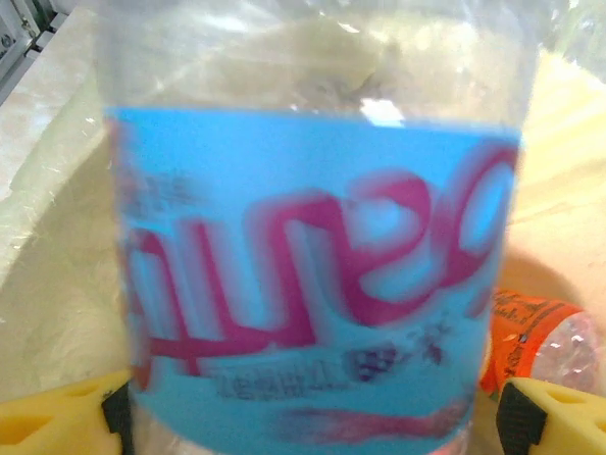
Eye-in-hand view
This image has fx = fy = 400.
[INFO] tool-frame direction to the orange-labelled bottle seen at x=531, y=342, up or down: down
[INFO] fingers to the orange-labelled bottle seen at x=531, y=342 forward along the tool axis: 0.086 metres
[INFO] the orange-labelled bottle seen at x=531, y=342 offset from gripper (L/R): 0.102 metres to the right
